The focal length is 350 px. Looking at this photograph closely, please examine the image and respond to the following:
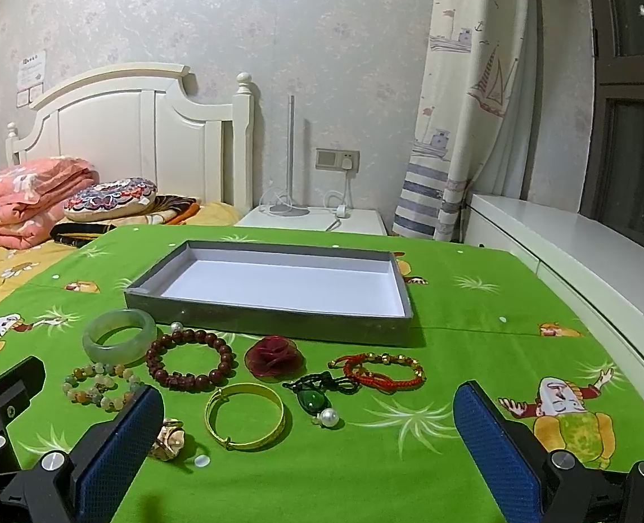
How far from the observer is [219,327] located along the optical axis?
323 mm

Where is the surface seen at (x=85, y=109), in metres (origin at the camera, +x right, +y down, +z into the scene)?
(-1.138, -0.777, 1.290)

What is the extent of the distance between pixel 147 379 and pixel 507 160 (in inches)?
37.77

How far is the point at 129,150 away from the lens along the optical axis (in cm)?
137.4

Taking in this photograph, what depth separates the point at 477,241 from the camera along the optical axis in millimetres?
823

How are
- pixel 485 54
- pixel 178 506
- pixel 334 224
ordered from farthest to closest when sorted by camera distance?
pixel 334 224
pixel 485 54
pixel 178 506

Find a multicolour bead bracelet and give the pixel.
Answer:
(103, 386)

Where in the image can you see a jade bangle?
(120, 341)

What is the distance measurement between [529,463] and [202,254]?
1.568 ft

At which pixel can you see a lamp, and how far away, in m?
[291,206], 1.402 m

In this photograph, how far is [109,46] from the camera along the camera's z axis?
4.009ft

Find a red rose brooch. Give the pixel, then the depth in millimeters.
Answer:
(275, 356), 268 millimeters

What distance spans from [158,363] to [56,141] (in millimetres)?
1814

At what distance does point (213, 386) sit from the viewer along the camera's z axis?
255 millimetres

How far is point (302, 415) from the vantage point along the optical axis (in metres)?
0.235

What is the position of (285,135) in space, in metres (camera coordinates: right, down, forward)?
(-0.146, -0.522, 1.361)

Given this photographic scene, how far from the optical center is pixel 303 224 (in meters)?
1.192

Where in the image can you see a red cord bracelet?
(384,370)

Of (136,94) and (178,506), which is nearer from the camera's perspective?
(178,506)

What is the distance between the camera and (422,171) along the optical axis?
1.069m

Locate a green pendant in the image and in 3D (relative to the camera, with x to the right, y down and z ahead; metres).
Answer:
(314, 393), at (-0.005, 0.099, 0.249)

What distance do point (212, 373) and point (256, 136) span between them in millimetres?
1283

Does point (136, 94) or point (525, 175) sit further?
point (136, 94)
